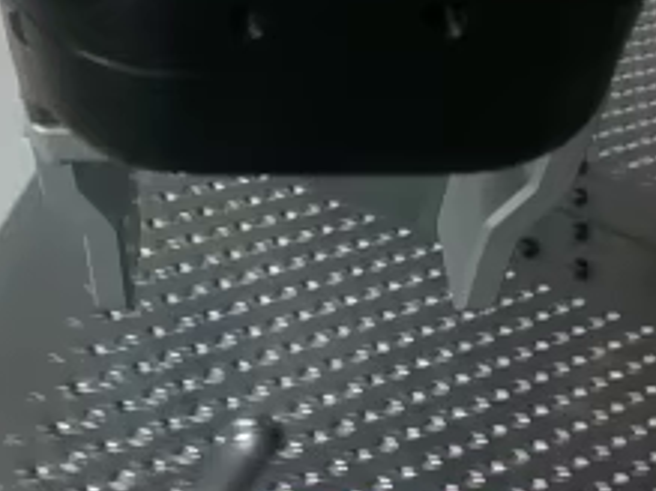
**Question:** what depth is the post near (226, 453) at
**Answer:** 19.6 centimetres.

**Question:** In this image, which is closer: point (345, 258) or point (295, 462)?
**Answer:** Point (295, 462).

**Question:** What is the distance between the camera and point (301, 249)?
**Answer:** 45.1 centimetres.

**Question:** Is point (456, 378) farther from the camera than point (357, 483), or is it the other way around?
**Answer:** Point (456, 378).

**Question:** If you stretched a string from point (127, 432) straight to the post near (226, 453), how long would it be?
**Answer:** 16.9 centimetres.

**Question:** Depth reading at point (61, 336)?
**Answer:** 36.9 centimetres.

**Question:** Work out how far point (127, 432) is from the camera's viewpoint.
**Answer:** 35.3 centimetres.

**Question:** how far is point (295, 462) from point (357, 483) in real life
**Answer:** 2.8 centimetres.

